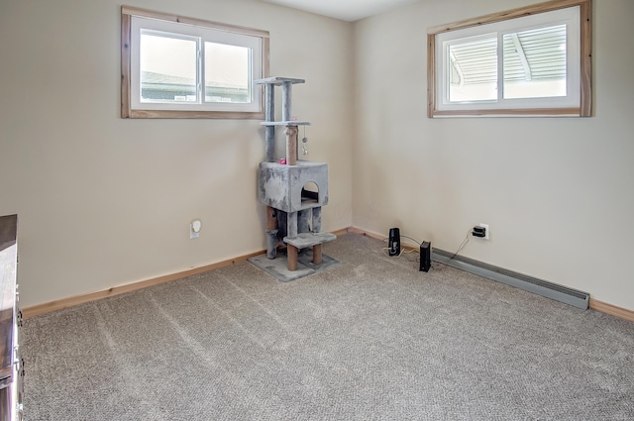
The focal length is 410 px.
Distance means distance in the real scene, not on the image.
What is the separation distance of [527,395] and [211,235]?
2.60m

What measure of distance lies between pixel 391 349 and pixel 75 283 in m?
2.23

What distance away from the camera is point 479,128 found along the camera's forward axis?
3312mm

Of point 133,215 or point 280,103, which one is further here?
point 280,103

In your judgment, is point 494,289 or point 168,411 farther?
point 494,289

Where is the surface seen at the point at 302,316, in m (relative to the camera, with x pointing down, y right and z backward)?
(0.70, -0.10, -2.69)

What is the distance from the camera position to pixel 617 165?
2.59 meters

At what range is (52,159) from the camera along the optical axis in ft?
8.84

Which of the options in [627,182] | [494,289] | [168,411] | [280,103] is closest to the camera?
[168,411]

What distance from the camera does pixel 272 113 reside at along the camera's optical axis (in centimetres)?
360

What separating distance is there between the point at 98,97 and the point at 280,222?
178cm

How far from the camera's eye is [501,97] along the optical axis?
316 cm

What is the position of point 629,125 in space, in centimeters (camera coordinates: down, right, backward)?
(-53, 195, -252)

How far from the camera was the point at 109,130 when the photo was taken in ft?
9.52

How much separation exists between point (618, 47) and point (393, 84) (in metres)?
1.85

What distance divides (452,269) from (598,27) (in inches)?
79.3

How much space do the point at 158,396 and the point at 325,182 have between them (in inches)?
86.0

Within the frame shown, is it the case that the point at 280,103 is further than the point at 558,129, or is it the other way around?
the point at 280,103

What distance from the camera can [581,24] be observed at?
266 centimetres

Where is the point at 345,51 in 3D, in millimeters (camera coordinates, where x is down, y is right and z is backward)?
(-1701, 301, -4320)

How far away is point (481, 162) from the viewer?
3.33 meters

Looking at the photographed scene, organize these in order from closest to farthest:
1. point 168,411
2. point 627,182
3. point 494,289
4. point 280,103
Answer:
point 168,411
point 627,182
point 494,289
point 280,103

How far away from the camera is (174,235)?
3322 mm
